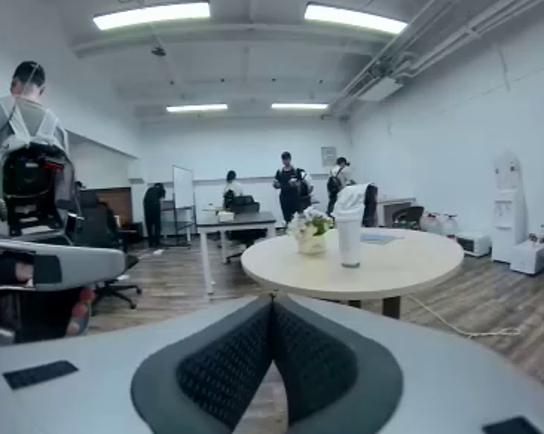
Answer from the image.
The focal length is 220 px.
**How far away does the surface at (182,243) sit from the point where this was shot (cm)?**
~500.6 cm

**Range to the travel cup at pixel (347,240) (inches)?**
~30.7 in

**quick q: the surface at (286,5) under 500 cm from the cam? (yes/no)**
yes

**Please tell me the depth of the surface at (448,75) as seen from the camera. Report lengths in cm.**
~256.9 cm

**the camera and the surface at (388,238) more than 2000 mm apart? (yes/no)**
no

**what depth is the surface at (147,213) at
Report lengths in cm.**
~449.5 cm

